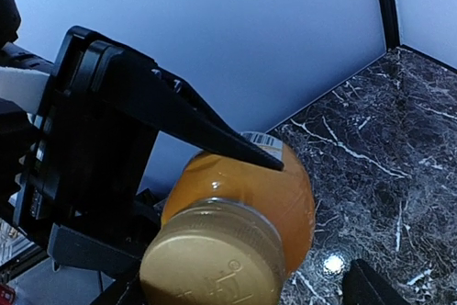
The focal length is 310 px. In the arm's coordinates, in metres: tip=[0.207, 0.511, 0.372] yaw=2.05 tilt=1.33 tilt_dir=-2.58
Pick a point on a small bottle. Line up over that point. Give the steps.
Small bottle: pixel (235, 235)
Spot straight below the gripper: (251, 277)
Error right in the image ≈ 0.006 m (measured in the arm's xy plane; from this camera angle, the point appears left of the landing spot)
Error up in the image ≈ -0.001 m
Image right, in the arm's axes = (cos(yaw), sin(yaw)) = (cos(2.05), sin(2.05)) = (-0.461, 0.887)
Image up, in the arm's axes = (-sin(yaw), cos(yaw)) = (-0.887, -0.461)
Move = error right * image right + error up * image up = 0.006 * (-0.461, 0.887) + (-0.001) * (-0.887, -0.461) = (-0.002, 0.006) m
New position = tip + move = (0.207, 0.511) + (-0.002, 0.006) = (0.205, 0.517) m
Distance to move = sqrt((-0.002)^2 + 0.006^2) = 0.006 m
Lined up to begin with (within 0.02 m)? 0.006 < 0.02, so yes
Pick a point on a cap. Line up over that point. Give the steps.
Cap: pixel (213, 268)
Spot straight below the gripper: (251, 277)
Error right in the image ≈ -0.001 m
Error up in the image ≈ -0.008 m (measured in the arm's xy plane; from this camera angle, the point appears above the landing spot)
Image right, in the arm's axes = (cos(yaw), sin(yaw)) = (cos(2.05), sin(2.05)) = (-0.461, 0.887)
Image up, in the arm's axes = (-sin(yaw), cos(yaw)) = (-0.887, -0.461)
Move = error right * image right + error up * image up = -0.001 * (-0.461, 0.887) + (-0.008) * (-0.887, -0.461) = (0.008, 0.003) m
New position = tip + move = (0.207, 0.511) + (0.008, 0.003) = (0.215, 0.514) m
Distance to move = sqrt(0.008^2 + 0.003^2) = 0.009 m
Lined up to begin with (within 0.02 m)? 0.009 < 0.02, so yes
